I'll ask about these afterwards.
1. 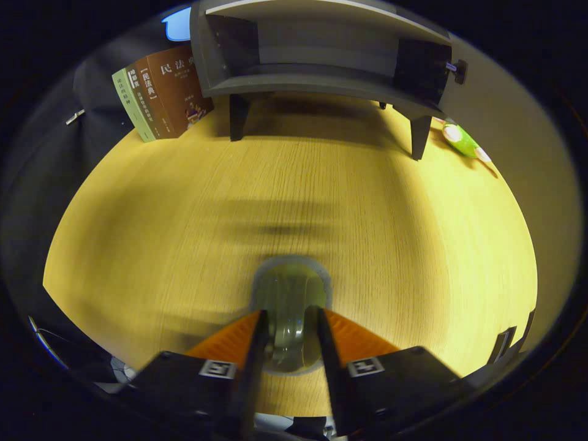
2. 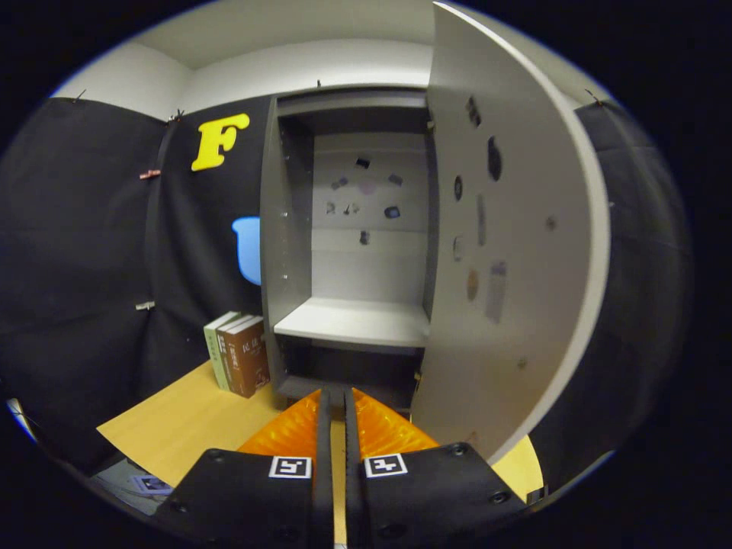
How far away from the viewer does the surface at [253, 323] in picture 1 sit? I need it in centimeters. 12.1 centimetres.
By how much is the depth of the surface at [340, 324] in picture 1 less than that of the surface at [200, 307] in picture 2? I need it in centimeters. 72.1 centimetres.
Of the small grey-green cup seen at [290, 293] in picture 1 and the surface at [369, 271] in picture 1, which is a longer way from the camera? The surface at [369, 271] in picture 1.
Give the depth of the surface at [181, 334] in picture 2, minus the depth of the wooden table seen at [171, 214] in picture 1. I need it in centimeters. 62.2 centimetres.
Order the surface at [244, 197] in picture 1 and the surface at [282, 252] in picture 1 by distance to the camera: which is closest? The surface at [282, 252] in picture 1.
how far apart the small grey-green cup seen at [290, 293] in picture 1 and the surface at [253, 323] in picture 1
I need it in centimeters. 4.4 centimetres.
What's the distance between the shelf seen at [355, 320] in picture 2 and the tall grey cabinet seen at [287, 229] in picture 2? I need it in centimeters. 29.7 centimetres.
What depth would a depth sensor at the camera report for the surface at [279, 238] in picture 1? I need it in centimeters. 20.7 centimetres.
